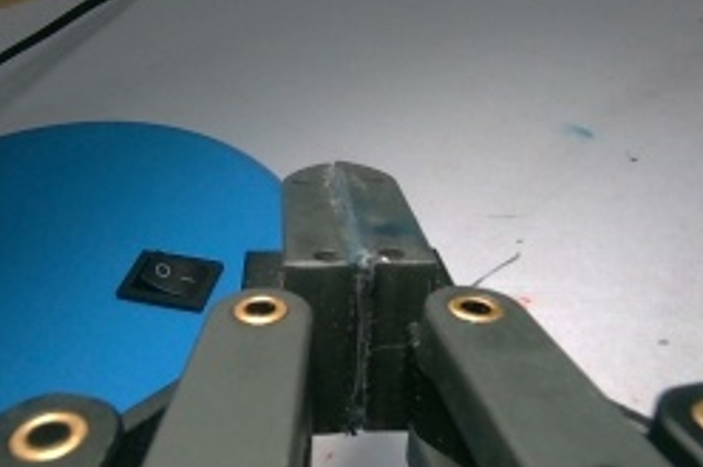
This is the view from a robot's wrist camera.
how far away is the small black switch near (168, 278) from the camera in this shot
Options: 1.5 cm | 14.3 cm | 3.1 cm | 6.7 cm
14.3 cm
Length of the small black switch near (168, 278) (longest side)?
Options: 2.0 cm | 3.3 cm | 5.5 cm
2.0 cm
